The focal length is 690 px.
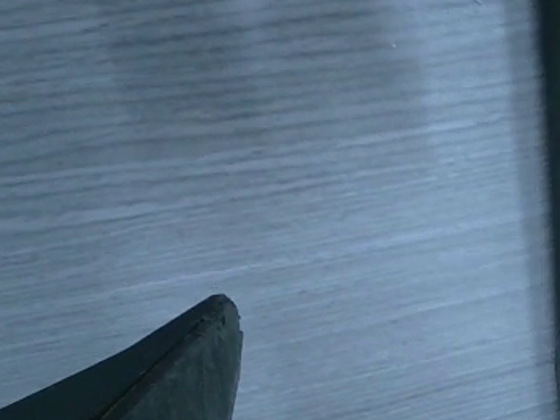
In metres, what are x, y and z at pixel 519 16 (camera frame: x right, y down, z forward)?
(0.063, -0.051, 0.174)

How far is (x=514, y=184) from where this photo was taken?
7.94 inches

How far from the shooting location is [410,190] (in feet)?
0.65

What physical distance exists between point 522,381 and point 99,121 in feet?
0.58

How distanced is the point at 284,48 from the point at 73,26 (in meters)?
0.05

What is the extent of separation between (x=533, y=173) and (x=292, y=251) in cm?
7.7

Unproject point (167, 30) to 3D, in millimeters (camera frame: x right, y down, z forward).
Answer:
(-25, -41, 168)

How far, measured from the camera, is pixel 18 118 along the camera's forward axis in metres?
0.18

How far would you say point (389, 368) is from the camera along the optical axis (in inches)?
9.32

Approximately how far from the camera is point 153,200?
0.19 meters

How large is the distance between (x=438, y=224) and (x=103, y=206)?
95 mm

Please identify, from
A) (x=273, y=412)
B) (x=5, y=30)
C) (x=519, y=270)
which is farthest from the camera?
(x=273, y=412)

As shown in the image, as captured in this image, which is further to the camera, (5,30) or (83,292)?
(83,292)

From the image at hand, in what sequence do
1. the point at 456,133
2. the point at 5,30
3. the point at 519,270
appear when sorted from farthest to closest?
1. the point at 519,270
2. the point at 456,133
3. the point at 5,30

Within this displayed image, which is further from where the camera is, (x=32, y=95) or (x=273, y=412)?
(x=273, y=412)

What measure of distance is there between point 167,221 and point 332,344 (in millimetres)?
70

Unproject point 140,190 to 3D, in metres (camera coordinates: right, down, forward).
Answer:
(-0.035, -0.005, 0.190)

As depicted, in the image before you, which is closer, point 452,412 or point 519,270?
point 519,270

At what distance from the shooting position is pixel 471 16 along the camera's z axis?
0.568 feet

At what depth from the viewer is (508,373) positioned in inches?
9.71

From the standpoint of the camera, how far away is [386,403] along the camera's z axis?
0.807 feet

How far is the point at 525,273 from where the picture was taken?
0.727 feet

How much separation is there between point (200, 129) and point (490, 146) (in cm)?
8.1
